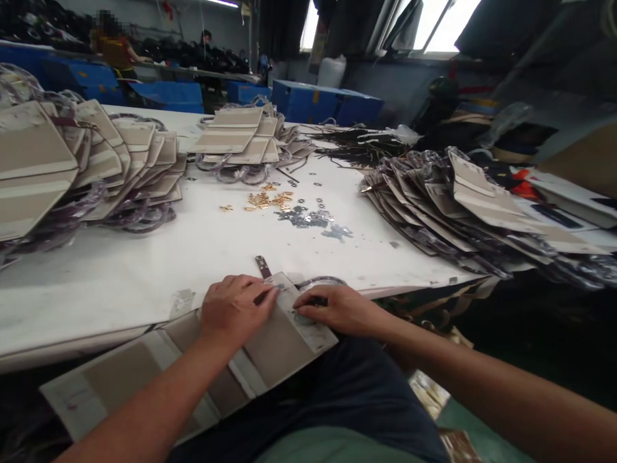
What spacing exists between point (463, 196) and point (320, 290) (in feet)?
1.86

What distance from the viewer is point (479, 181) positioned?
0.75 m

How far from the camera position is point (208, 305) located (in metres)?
0.32

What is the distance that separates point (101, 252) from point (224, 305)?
0.31 meters

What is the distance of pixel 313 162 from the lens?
0.96m

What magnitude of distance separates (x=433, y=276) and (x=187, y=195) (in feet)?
2.25

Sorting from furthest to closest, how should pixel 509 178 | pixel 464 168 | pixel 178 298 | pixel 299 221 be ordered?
pixel 509 178, pixel 464 168, pixel 299 221, pixel 178 298

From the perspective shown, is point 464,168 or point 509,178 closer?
point 464,168

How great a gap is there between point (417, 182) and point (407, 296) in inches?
39.46

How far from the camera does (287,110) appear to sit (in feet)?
6.61

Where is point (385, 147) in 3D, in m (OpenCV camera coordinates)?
(0.446, -0.663, 1.287)

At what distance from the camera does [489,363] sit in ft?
0.84

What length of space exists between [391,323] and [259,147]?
0.70 metres

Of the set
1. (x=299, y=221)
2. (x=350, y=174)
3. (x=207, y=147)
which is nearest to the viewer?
(x=299, y=221)

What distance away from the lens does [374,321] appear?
0.915ft

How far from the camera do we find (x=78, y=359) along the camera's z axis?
28.2 cm

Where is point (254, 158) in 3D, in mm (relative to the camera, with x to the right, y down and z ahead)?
(-171, -303, 650)

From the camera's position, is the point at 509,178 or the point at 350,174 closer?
the point at 350,174

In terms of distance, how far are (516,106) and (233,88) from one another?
3.96 m

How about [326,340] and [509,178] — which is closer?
[326,340]

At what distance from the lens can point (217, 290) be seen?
1.097 ft

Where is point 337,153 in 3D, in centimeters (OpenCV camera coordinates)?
(14.4, -54.5, 112.8)

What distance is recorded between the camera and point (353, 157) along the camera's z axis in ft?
3.64
